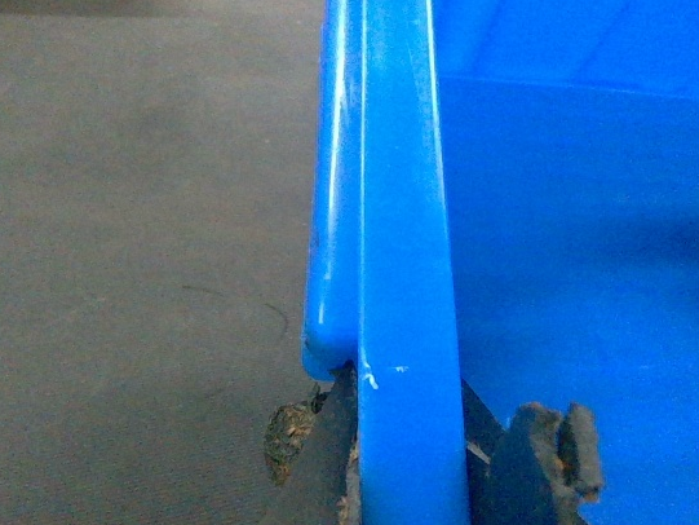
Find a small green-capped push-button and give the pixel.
No small green-capped push-button visible
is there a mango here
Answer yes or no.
No
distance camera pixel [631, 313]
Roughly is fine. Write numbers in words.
Twenty-six centimetres
